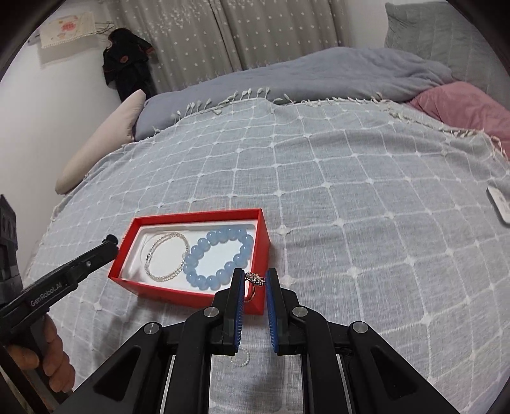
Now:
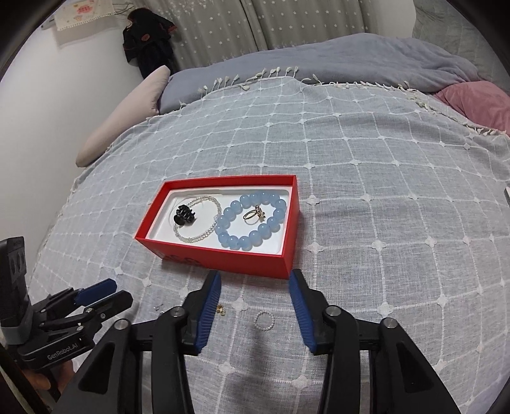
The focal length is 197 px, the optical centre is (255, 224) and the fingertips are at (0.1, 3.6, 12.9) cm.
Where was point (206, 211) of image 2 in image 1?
[174, 249]
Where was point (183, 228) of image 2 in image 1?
[153, 266]
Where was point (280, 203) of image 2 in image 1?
[246, 239]
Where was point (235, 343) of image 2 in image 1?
[213, 379]
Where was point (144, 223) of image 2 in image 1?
[116, 261]
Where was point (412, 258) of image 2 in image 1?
[391, 281]
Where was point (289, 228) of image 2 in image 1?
[256, 264]
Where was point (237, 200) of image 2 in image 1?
[204, 237]
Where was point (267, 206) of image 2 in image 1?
[234, 242]
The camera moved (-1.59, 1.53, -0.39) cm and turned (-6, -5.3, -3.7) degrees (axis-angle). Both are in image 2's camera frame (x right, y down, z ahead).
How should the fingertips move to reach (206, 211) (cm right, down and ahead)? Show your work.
Match in image 1: (174, 249)
Lens distortion: too large to triangulate
Depth by eye: about 22.5 cm
Right of the camera: about -5.8 cm
Down from the camera: about -1.5 cm
Offset = (right, down, depth) - fingertips = (-5.8, -1.5, 22.5) - (0.1, 3.6, 12.9) = (-5.9, -5.1, 9.6) cm
Would the fingertips close on that exact spot? no
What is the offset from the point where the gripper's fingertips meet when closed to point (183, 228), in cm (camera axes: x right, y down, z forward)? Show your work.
Match in image 1: (153, 266)
Lens distortion: too large to triangulate
Depth by eye: about 22.1 cm
Right of the camera: about -8.5 cm
Down from the camera: about 0.5 cm
Offset = (right, down, depth) - fingertips = (-8.5, 0.5, 22.1) - (0.1, 3.6, 12.9) = (-8.6, -3.1, 9.2) cm
Would the fingertips close on that exact spot? no
